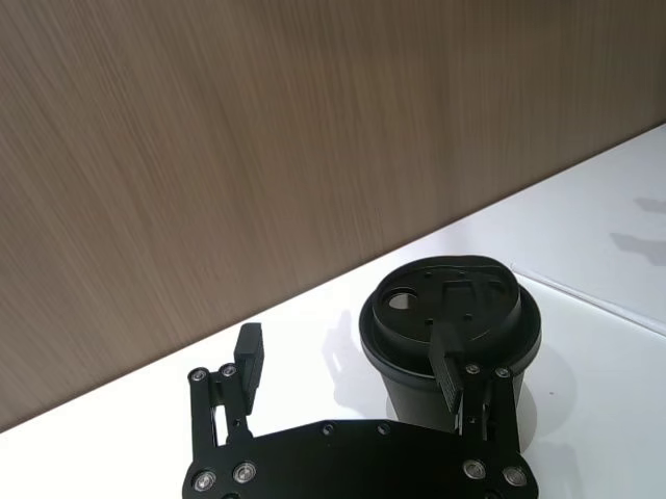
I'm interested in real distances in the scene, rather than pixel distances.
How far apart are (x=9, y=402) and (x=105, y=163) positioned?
22.0cm

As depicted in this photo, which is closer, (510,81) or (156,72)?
(156,72)

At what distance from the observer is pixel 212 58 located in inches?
11.48

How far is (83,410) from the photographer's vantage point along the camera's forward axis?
35.4 cm

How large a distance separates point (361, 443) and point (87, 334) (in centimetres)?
32.0

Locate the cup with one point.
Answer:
(447, 313)

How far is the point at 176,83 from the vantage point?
288mm

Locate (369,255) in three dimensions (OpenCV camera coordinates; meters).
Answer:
(0.039, 0.001, 0.442)

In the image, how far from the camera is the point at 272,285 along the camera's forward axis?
0.401 metres

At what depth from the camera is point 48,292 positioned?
311 mm

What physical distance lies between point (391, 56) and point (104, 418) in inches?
15.53

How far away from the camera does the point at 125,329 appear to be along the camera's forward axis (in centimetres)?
35.2

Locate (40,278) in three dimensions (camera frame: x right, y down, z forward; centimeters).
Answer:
(-21.9, 1.8, 30.4)

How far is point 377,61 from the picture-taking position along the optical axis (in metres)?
0.351

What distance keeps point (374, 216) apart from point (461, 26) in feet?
0.636

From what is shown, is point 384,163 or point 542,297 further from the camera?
point 384,163

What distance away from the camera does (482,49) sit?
1.296 feet
